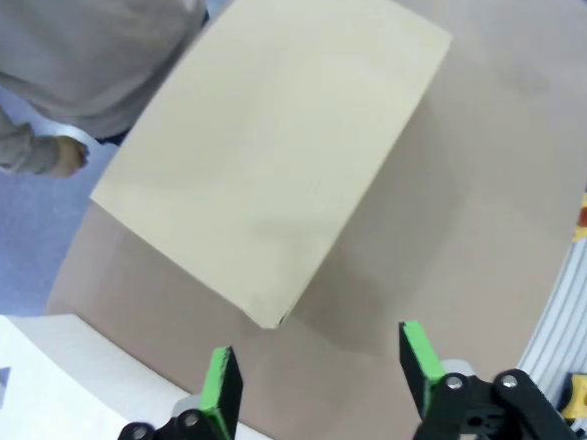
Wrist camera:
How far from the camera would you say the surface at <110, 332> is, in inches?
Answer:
about 16.4 in
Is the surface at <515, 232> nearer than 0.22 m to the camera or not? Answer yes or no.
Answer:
no
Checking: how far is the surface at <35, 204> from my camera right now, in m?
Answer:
about 1.483 m
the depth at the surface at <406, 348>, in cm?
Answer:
about 12.8 cm
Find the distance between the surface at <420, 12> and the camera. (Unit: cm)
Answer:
about 45.0 cm
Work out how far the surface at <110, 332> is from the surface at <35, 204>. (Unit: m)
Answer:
about 1.508 m
